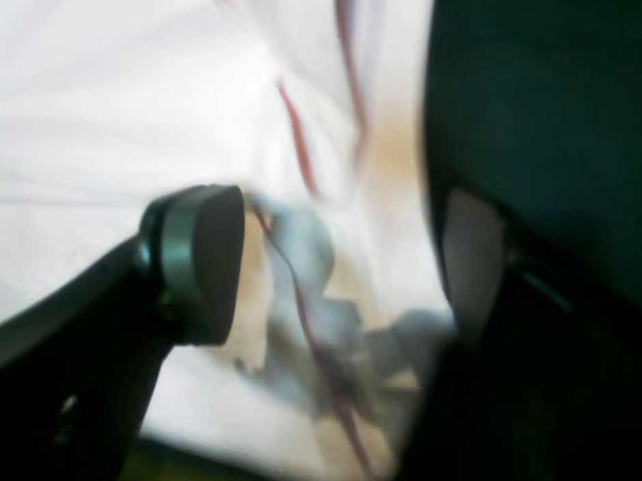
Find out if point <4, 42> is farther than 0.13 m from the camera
Yep
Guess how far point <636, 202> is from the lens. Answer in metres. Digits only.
0.100
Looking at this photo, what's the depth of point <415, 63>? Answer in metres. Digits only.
0.113
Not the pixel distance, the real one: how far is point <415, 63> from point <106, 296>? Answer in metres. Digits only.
0.103
